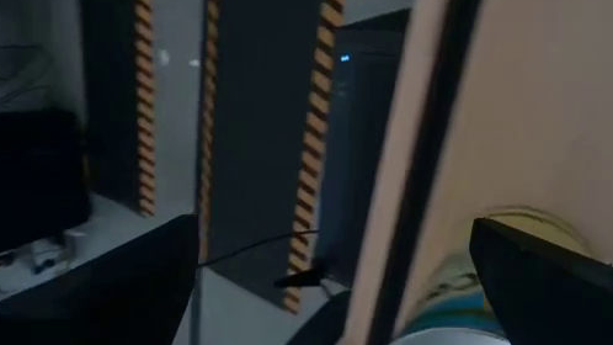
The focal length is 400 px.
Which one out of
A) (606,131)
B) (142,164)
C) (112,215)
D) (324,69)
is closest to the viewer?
(606,131)

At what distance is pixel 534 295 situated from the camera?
0.083 metres

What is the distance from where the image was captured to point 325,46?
1.143 m

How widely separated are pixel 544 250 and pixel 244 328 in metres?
1.688

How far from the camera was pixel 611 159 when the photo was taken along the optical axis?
15.1 cm

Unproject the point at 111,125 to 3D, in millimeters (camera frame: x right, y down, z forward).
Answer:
(-871, -211, 1772)

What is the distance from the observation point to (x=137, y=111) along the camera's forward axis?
1653 mm

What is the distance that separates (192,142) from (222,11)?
19.41 inches

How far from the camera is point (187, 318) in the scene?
5.967ft

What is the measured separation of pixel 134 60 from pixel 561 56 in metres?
1.687

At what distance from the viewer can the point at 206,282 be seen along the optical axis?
168.1cm

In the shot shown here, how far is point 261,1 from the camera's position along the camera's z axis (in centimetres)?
121.8

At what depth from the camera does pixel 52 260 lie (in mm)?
2267

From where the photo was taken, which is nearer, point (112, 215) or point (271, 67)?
point (271, 67)

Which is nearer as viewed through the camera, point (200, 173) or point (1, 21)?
point (200, 173)

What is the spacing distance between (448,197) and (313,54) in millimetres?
1045

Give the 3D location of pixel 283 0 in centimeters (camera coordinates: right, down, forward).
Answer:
(-6.8, -50.9, 117.6)

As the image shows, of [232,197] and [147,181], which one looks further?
[147,181]

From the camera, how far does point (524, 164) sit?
0.167 m

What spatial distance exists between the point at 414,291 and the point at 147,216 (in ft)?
5.805

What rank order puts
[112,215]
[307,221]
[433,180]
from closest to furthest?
[433,180] < [307,221] < [112,215]

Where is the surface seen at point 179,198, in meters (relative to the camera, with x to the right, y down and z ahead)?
(-0.525, 0.109, 1.641)

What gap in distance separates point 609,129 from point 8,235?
212.8 centimetres
